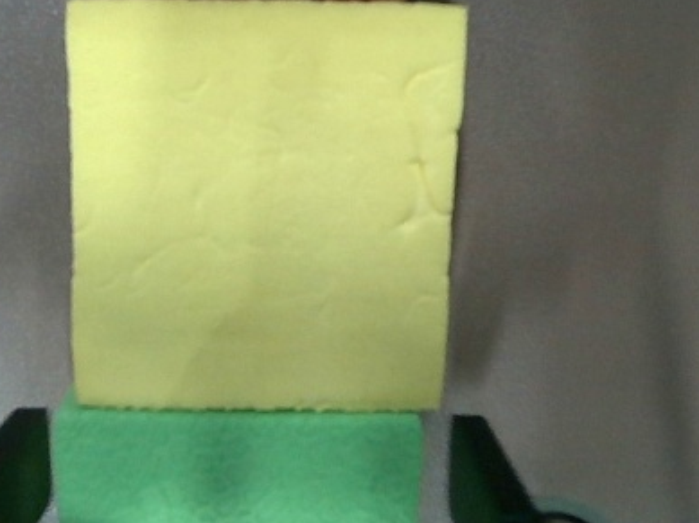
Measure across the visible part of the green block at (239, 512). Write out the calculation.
Actual size ≈ 5.8 cm
Endpoints: (57, 506), (416, 519)
Size in the image = sqrt((416 - 57)^2 + (519 - 506)^2) = 359 px
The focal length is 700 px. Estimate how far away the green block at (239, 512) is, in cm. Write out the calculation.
Depth = focal length * actual size / size in the image = 700 * 5.8 / 359 = 11.3 cm
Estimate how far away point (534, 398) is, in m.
0.173
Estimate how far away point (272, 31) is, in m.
0.101
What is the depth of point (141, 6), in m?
0.100
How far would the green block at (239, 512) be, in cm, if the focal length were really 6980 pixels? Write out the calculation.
Depth = focal length * actual size / size in the image = 6980 * 5.8 / 359 = 112.8 cm
